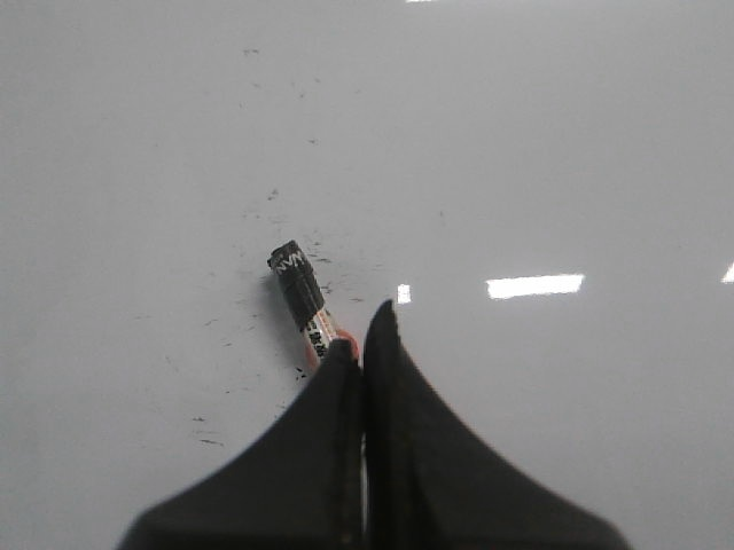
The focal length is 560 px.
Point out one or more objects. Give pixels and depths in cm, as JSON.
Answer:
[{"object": "marker", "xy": [301, 293], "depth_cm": 30.3}, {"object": "whiteboard", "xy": [572, 136], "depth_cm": 34.9}]

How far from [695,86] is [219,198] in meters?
0.303

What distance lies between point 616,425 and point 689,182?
0.503ft

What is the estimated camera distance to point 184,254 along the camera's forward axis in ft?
1.096

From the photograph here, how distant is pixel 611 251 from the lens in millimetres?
339

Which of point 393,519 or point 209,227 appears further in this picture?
point 209,227

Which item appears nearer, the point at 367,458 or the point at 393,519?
the point at 393,519

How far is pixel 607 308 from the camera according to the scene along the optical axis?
333 mm

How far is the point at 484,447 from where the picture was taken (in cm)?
7.8

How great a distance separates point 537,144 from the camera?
34.8cm

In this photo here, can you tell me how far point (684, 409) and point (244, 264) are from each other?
26.6 centimetres

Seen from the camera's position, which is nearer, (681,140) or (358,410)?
(358,410)

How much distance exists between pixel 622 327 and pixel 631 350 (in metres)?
0.014

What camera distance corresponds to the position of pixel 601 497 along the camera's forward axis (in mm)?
314

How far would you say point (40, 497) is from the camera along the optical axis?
31.1cm

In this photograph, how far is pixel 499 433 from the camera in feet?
1.051

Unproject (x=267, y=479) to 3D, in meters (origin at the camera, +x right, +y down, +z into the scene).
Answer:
(-0.012, 0.027, 0.067)

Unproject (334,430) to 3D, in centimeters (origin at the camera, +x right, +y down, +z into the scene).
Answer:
(-0.5, 2.6, 8.2)
